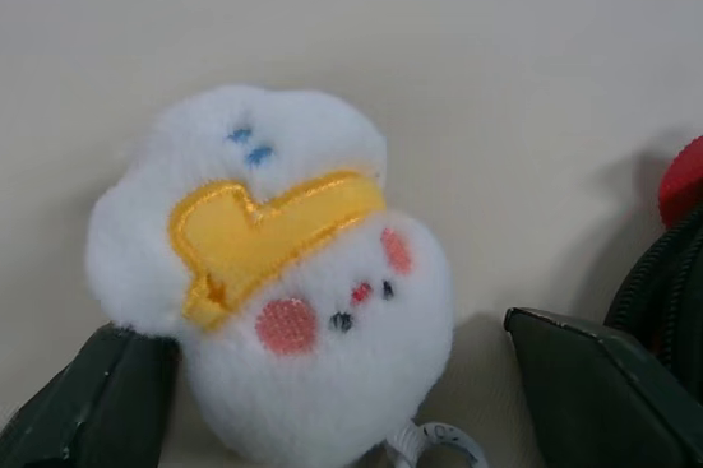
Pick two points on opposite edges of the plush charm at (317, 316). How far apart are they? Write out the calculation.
Physical span ~ 4.9 cm
Edges: (206, 418), (420, 223)
Span in pixels = sqrt((420 - 206)**2 + (418 - 223)**2) = 290 px
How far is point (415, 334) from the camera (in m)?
0.081
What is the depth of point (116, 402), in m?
0.072
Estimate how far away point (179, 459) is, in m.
0.091
